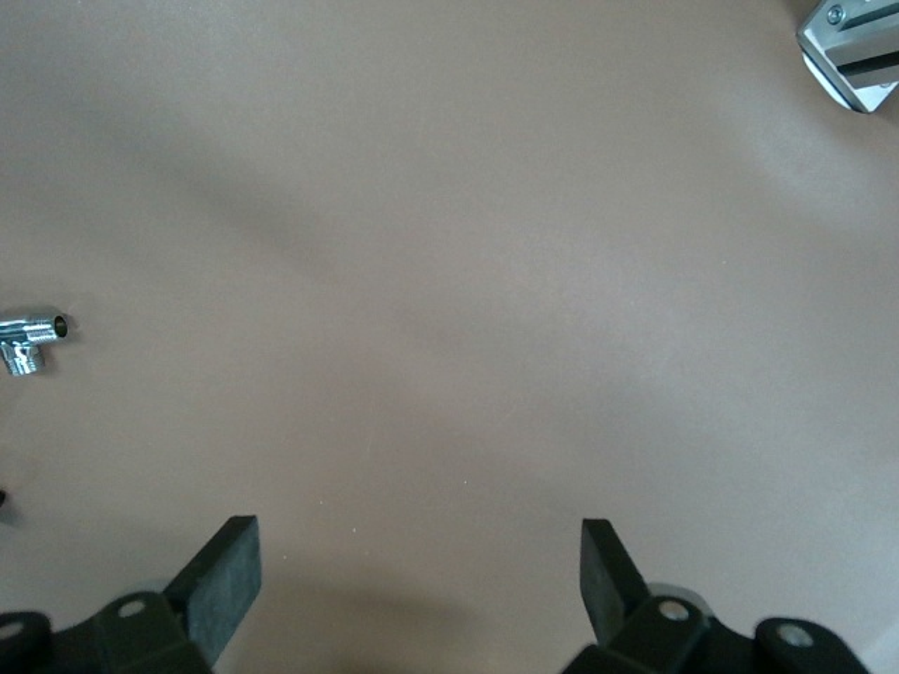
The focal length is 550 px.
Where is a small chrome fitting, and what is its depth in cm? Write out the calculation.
Position in the image: (28, 340)
Endpoints: (28, 314), (40, 369)
Size in the image = sqrt((40 - 28)**2 + (369 - 314)**2) = 56 px
True size ~ 3.8 cm
Depth = focal length * true size / size in the image = 550 * 3.8 / 56 = 37.3 cm
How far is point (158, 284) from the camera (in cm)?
35.9
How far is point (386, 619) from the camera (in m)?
0.460
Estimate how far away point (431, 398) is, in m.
0.407
